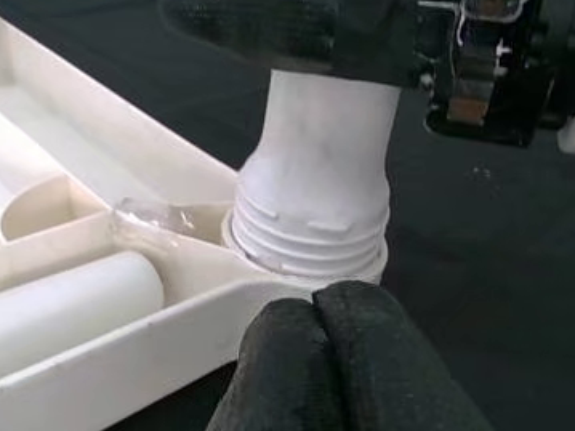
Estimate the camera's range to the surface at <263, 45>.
6.3 inches.

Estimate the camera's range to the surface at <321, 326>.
3.3 inches.

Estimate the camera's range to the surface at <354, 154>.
7.8 inches.

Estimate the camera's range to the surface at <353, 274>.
8.4 inches.

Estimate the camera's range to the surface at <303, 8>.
6.0 inches.

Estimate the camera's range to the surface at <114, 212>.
9.0 inches.

